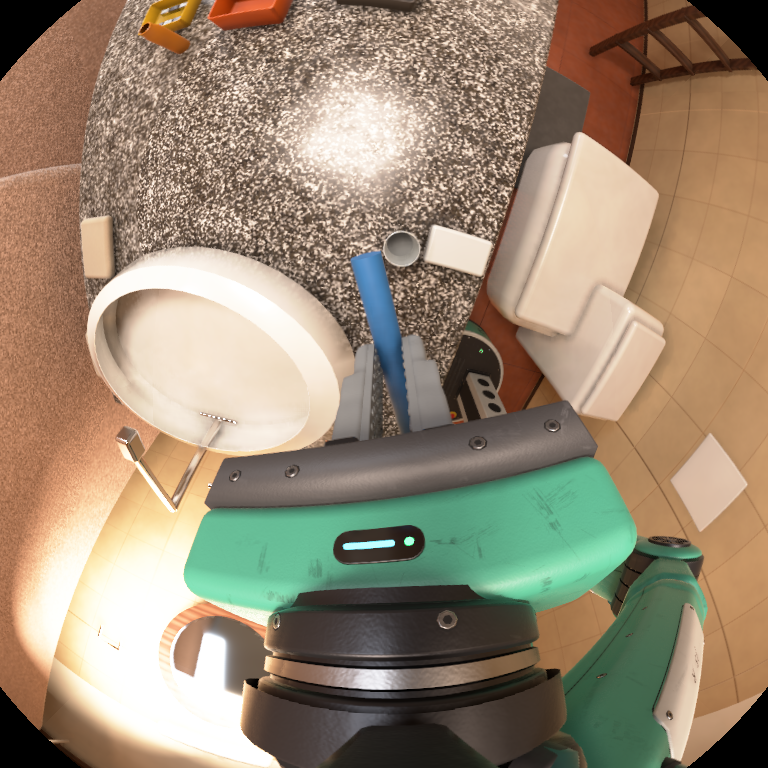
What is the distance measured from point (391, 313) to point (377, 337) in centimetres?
1.5

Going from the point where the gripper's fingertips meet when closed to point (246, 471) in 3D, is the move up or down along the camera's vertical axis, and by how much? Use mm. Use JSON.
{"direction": "down", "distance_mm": 43}

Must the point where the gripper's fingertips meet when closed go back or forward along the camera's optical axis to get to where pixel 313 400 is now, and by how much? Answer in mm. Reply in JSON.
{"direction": "forward", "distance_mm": 431}

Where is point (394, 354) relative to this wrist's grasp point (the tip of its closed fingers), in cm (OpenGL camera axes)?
(0.1, 0.0, 0.8)

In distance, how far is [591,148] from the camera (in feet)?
2.083

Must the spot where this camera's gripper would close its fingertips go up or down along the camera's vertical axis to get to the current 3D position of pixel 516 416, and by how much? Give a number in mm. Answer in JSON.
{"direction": "down", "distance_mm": 25}

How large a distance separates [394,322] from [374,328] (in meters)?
0.011

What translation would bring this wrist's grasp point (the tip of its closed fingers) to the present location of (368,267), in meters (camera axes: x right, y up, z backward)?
(-0.012, 0.038, 0.035)

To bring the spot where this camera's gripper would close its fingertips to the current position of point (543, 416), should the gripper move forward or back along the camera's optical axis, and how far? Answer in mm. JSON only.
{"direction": "back", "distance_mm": 93}

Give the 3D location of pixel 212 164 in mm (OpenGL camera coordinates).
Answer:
(-365, 467, -428)

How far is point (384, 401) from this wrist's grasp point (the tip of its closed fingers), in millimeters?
622

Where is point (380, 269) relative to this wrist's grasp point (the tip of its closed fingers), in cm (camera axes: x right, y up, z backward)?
(-0.6, 3.8, 3.2)

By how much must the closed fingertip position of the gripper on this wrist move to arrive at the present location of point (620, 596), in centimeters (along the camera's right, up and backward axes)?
(24.9, -24.4, -1.9)

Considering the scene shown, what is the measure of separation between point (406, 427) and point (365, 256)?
0.107 m

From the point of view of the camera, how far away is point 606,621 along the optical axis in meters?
0.714

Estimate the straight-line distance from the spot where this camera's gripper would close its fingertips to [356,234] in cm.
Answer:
47.7

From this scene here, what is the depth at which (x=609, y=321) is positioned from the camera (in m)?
0.862

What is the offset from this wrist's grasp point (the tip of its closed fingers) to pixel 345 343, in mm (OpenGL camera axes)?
(-87, 71, -461)

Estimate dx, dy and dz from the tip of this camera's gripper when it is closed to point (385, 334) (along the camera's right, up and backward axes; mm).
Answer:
(-4, 9, 15)

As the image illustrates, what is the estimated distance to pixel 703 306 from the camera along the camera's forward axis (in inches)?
24.57
